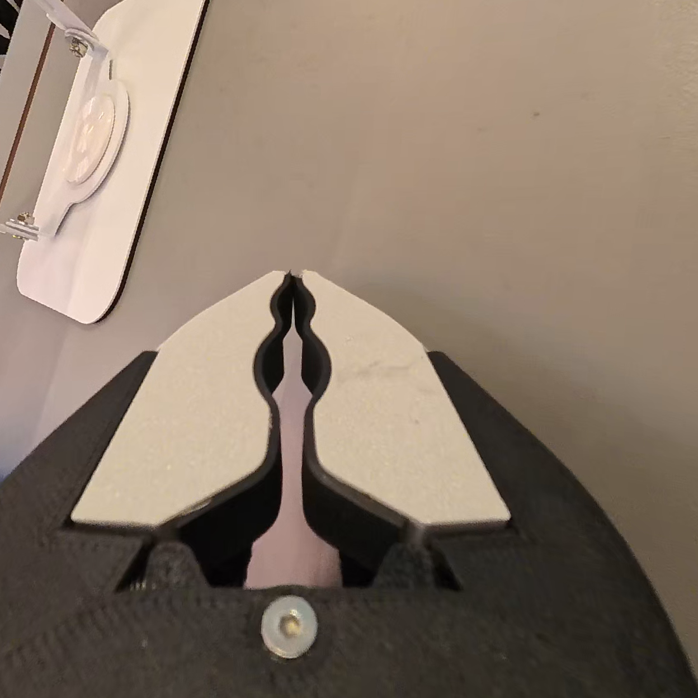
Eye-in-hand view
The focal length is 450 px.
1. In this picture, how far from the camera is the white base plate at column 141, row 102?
~24.7cm
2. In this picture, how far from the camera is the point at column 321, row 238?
~16.0cm
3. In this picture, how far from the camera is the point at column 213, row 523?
~6.6cm
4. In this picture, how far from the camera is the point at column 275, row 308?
~10.8cm
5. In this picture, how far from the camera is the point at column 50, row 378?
~26.3cm
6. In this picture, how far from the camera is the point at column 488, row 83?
~13.4cm
